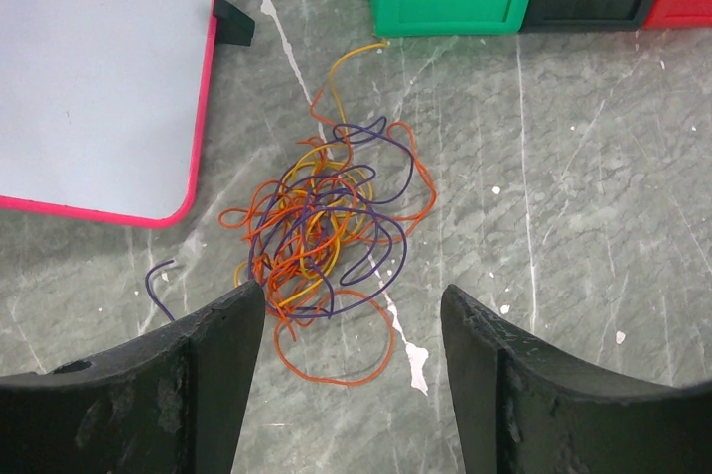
Determine the left-right offset of the green plastic bin located at [406, 17] from the fingertips.
It comes to 0.031 metres right.

Relative to the gripper, how far over to the left or right is the red plastic bin located at [675, 18]?
My estimate is 0.272 metres right.

On which side, left or right, of the fingers is the whiteboard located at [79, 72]?
Looks like left.

How much reach is still needed along the approach axis to get level with the red plastic bin located at [675, 18]?
0.307 metres along the approach axis.

